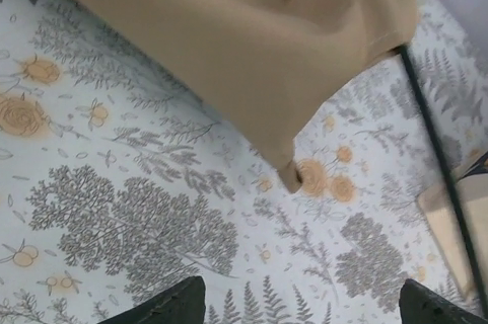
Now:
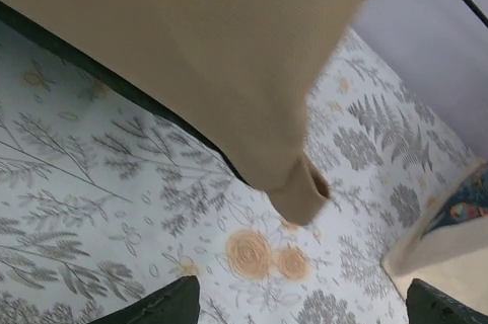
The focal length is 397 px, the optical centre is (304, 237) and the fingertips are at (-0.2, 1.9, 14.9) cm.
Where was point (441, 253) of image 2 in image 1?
[470, 197]
